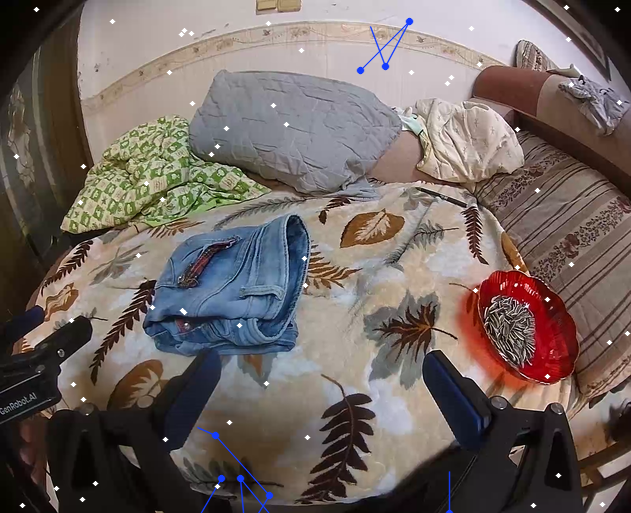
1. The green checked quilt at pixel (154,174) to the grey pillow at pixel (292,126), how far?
Approx. 0.374m
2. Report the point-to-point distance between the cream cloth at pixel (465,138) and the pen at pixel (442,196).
Approx. 0.225m
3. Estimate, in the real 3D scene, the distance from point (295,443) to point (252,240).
Approx. 0.258m
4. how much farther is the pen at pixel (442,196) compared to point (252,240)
Approx. 0.253m
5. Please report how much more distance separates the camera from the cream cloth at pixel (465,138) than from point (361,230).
Approx. 0.074m
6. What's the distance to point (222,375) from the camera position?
Approx. 0.250m
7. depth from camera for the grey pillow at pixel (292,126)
Approx. 0.513m
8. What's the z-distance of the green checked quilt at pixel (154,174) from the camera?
Approx. 0.475m
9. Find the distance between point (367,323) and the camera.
Approx. 0.293m
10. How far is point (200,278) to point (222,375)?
Approx. 0.122m
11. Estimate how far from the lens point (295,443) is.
Approx. 0.202m
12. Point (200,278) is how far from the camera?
Approx. 0.280m
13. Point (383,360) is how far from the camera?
Approx. 0.263m
